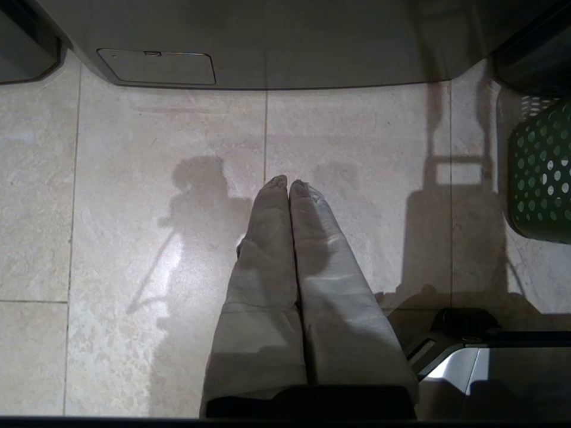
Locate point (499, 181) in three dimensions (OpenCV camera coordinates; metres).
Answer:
(0.374, -0.058, 0.722)

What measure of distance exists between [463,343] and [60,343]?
620 millimetres

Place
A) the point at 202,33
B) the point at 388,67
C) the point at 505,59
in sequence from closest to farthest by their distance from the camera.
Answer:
the point at 202,33 → the point at 388,67 → the point at 505,59

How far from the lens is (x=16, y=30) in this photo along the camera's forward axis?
52.4 centimetres

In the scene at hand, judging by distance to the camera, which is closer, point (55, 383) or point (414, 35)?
point (414, 35)

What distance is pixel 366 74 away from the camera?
0.641m

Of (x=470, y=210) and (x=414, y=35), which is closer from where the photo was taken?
(x=414, y=35)

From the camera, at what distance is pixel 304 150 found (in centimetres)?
69.5

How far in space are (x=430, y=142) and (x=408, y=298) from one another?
27.7 cm

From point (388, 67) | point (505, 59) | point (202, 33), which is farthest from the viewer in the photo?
point (505, 59)

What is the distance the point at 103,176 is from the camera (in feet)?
2.159

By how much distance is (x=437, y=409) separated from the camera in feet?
1.497

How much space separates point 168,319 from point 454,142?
1.938 ft

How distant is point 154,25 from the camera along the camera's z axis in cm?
46.7

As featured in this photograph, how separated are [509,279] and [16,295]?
33.77 inches

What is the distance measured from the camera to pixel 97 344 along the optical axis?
64.6cm

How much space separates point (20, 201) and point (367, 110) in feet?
2.061

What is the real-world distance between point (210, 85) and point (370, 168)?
31.1cm

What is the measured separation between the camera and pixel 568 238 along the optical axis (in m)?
0.593

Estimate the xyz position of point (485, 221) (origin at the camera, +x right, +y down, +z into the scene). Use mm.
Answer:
(347, 13, 714)

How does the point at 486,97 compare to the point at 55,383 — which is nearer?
the point at 55,383

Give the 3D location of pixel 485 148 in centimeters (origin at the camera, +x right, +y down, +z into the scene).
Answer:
(35.1, -11.6, 72.4)

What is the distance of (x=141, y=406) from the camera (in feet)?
2.123
